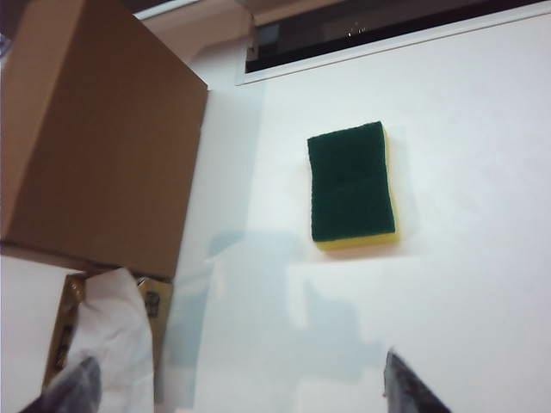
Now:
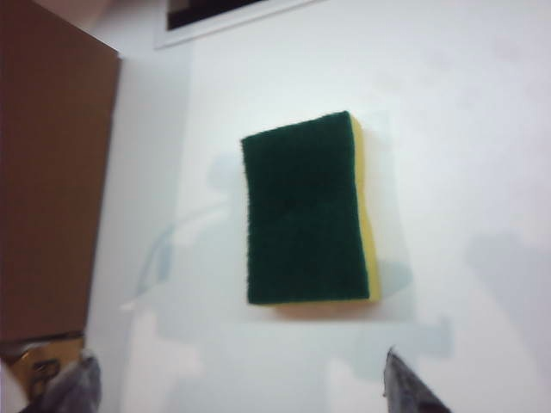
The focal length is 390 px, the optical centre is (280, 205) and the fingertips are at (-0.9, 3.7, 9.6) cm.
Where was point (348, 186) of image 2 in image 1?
[381, 167]
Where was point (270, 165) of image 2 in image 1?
[327, 155]
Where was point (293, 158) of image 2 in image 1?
[343, 150]
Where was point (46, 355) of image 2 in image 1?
[153, 288]
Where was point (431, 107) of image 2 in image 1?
[433, 122]
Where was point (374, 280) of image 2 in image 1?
[397, 224]
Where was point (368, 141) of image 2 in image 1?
[391, 144]
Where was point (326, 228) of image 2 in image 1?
[366, 192]
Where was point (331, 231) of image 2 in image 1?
[369, 194]
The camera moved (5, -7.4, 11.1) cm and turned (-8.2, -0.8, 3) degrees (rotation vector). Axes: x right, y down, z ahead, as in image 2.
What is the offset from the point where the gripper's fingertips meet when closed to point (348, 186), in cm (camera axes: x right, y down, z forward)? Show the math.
Match in image 1: (381, 167)
Lens distortion: small
Without the rotation = (381, 167) rotated by (8.2, 0.8, -3) degrees = (386, 104)
Parallax in y = 104 - 186 = -82 px
Pixels from centre = 104 - 205 = -101 px
Depth = (focal length × move down - pixels from centre × move ahead) / parallax = (390 × (-7.4) - (-101) × 11.1) / (-82) = (-2886 - (-1121.1)) / (-82) = -1764.9 / (-82) = 21.5 cm
Right of the camera = (x - centre x) × depth / focal length = (348 - 280) × 21.5 / 390 = 3.7 cm
Down from the camera = (y - centre y) × depth / focal length = (186 - 205) × 21.5 / 390 = -1.0 cm
From the fingertips = (right, down, depth) - fingertips = (3.7, -1.0, 21.5) - (-0.9, 3.7, 9.6) = (4.6, -4.7, 11.9) cm
Between the fingers? no
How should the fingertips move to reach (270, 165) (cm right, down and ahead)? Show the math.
Match in image 1: (327, 155)
Lens distortion: small
Without the rotation = (327, 155) rotated by (8.2, 0.8, -3) degrees = (330, 94)
Parallax in y = 94 - 165 = -71 px
Pixels from centre = 94 - 205 = -111 px
Depth = (focal length × move down - pixels from centre × move ahead) / parallax = (390 × (-7.4) - (-111) × 11.1) / (-71) = (-2886 - (-1232.1)) / (-71) = -1653.9 / (-71) = 23.3 cm
Right of the camera = (x - centre x) × depth / focal length = (270 - 280) × 23.3 / 390 = -0.6 cm
Down from the camera = (y - centre y) × depth / focal length = (165 - 205) × 23.3 / 390 = -2.4 cm
From the fingertips = (right, down, depth) - fingertips = (-0.6, -2.4, 23.3) - (-0.9, 3.7, 9.6) = (0.3, -6.1, 13.7) cm
Between the fingers? no
